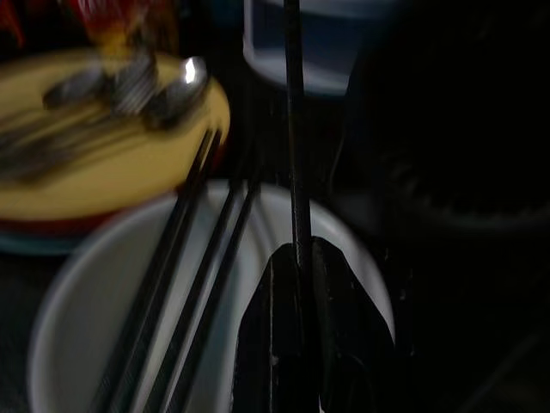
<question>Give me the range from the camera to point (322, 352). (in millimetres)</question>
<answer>67 millimetres</answer>
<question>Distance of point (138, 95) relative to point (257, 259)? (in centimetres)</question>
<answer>18 centimetres</answer>
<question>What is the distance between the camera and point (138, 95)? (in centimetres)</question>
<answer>28 centimetres</answer>
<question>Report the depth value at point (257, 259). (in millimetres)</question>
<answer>194 millimetres</answer>
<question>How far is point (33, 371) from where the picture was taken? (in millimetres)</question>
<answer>131 millimetres</answer>
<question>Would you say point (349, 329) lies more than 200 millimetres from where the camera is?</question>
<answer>no</answer>
